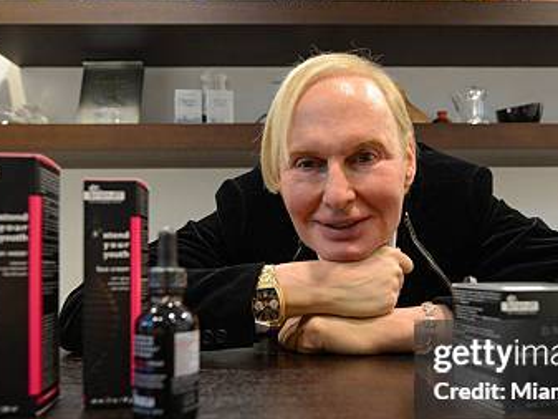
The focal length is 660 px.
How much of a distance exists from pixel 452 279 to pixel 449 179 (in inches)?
10.7

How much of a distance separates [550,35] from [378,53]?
0.65 meters

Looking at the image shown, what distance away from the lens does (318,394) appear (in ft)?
2.51

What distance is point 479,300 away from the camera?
71 centimetres

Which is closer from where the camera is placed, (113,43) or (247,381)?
(247,381)

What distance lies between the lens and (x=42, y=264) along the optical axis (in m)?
0.68

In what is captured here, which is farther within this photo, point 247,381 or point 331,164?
point 331,164

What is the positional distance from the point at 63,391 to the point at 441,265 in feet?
3.86

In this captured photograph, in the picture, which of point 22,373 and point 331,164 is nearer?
point 22,373

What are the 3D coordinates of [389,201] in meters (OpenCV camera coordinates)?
(0.22, -0.02, 1.32)

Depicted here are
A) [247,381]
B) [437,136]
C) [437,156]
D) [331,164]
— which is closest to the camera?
[247,381]

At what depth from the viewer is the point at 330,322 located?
3.75 feet

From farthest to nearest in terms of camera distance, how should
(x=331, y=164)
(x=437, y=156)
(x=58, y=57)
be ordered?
(x=58, y=57) → (x=437, y=156) → (x=331, y=164)

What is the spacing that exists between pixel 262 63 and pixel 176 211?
716mm

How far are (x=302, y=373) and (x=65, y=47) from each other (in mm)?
2128

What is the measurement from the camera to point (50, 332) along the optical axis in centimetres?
72

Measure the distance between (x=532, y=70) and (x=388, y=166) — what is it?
69.1 inches

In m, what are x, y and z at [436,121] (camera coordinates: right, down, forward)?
(0.59, -0.33, 2.45)

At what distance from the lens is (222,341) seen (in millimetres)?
1167

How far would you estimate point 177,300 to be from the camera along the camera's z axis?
65 centimetres

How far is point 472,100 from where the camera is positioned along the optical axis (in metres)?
2.59

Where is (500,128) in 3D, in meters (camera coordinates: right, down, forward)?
(0.80, -0.29, 2.35)

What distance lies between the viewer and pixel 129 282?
71 centimetres
